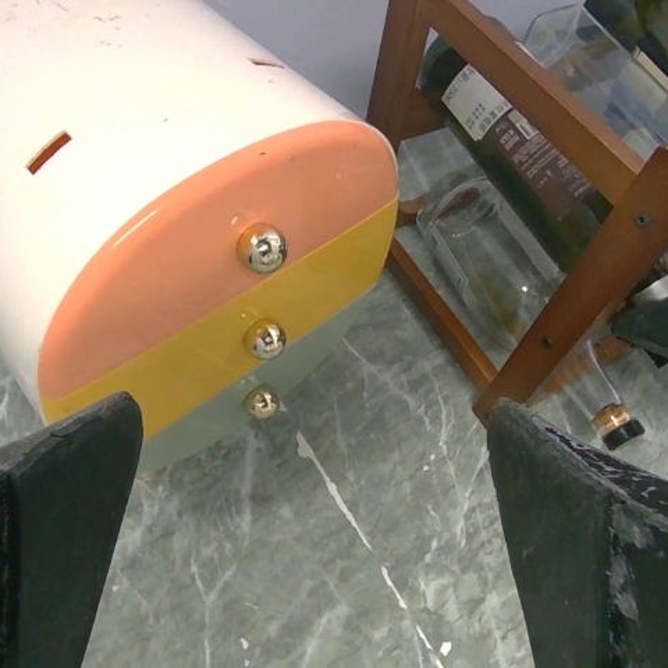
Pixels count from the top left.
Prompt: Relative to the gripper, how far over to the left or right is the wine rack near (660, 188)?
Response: 14.9 centimetres to the right

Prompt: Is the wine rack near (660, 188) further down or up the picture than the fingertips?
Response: up

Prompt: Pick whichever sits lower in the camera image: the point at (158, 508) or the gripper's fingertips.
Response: the point at (158, 508)

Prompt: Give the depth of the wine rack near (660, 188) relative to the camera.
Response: 26.6 centimetres

